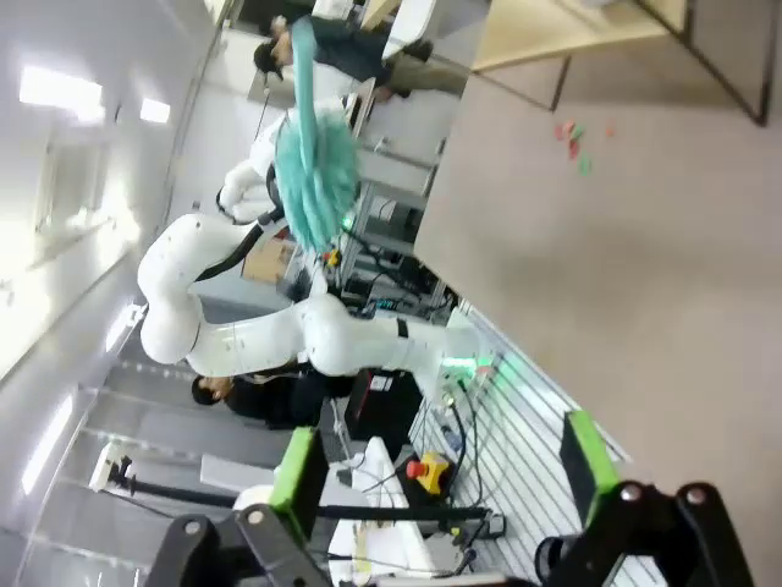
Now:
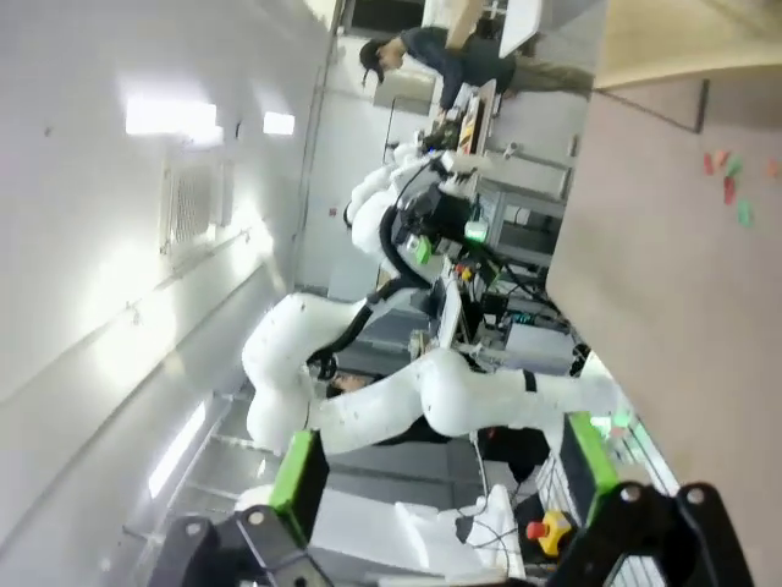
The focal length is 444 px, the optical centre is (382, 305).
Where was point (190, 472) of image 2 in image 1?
[60, 466]
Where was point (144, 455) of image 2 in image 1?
[17, 446]
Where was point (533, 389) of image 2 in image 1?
[405, 335]
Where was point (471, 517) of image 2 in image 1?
[351, 468]
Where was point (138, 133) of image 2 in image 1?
[30, 103]
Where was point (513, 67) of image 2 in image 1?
[392, 69]
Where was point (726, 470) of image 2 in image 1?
[585, 352]
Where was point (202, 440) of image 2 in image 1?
[71, 434]
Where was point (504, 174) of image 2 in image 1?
[372, 169]
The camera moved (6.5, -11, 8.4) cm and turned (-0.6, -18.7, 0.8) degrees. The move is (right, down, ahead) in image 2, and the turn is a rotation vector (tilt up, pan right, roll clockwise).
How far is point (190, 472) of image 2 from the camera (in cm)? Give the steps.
Same point in image 1: (60, 466)
Lens distortion: too large to triangulate
Estimated depth: about 298.6 cm
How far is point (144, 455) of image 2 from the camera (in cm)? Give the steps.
Same point in image 1: (17, 446)
Lens distortion: too large to triangulate
Estimated depth: about 254.5 cm
